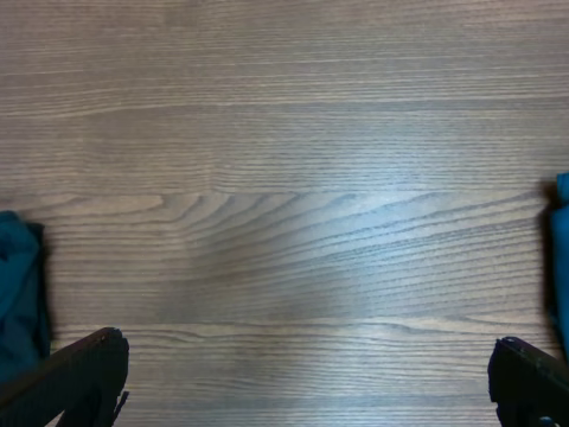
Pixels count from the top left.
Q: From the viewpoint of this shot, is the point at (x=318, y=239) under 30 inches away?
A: yes
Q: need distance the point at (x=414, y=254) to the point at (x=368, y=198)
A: about 2.8 inches
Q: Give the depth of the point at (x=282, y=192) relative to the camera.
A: about 14.8 inches
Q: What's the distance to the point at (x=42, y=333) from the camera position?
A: about 13.9 inches
